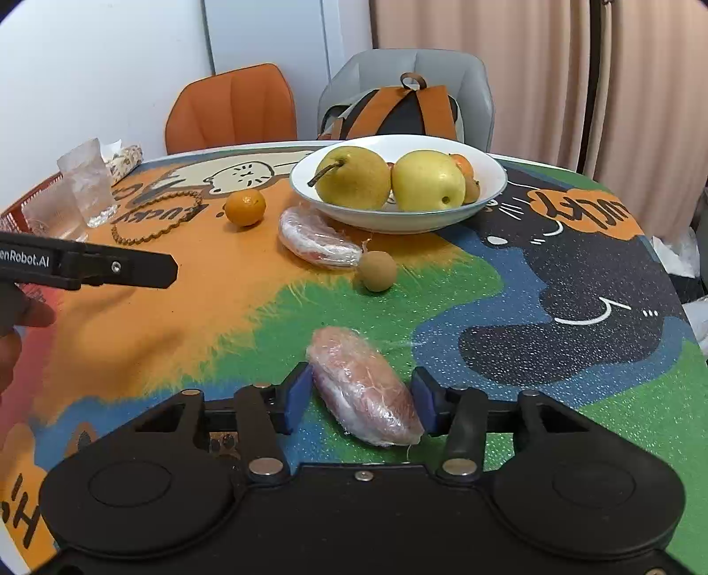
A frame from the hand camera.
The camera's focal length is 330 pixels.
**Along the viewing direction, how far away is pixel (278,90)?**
928mm or so.

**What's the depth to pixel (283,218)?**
It's 269mm away.

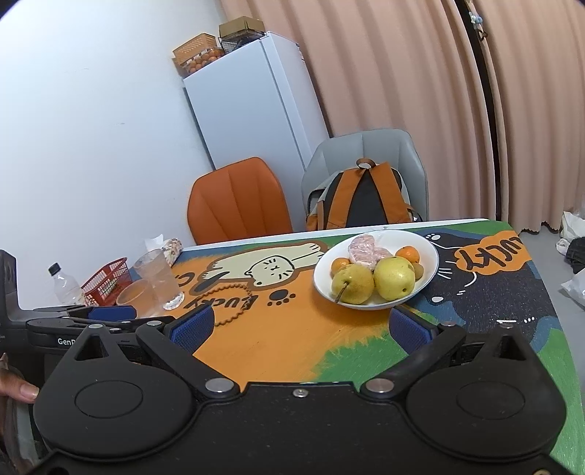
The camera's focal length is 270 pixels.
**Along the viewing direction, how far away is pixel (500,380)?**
48mm or so.

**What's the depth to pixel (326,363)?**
It's 337mm away.

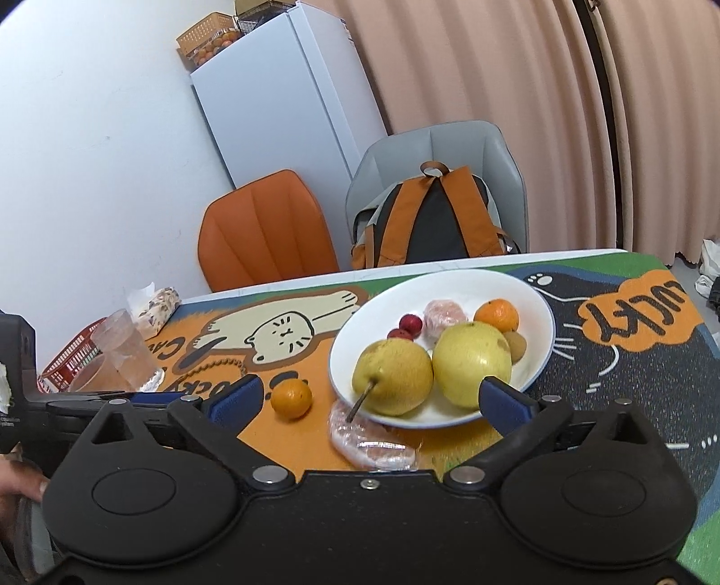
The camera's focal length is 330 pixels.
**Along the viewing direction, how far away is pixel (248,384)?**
117mm or so.

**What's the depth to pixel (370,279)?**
It's 518mm away.

